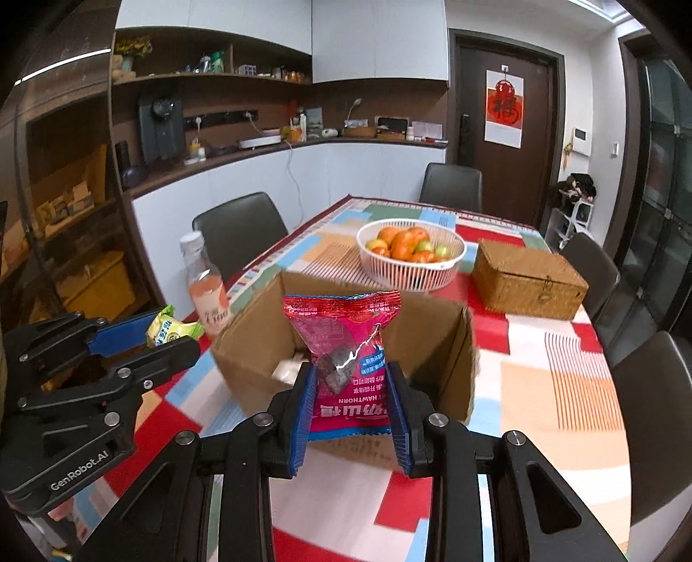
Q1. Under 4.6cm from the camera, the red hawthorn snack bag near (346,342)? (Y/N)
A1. N.

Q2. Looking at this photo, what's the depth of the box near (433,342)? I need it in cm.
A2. 30.8

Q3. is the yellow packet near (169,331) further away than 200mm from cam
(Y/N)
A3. N.

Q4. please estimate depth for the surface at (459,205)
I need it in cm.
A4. 146.0

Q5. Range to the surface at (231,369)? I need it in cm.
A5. 21.8

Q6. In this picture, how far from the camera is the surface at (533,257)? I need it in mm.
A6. 493

